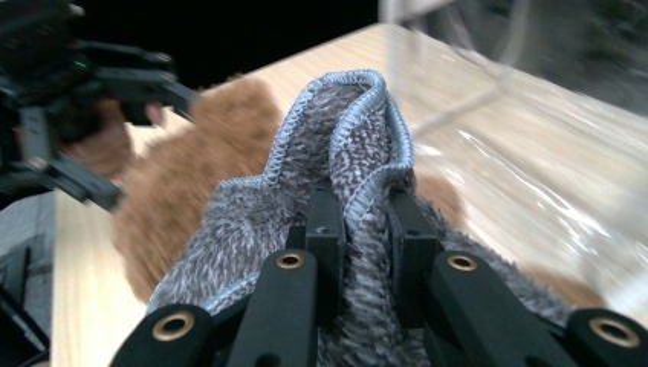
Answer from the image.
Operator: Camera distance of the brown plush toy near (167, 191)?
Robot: Maybe 7 inches.
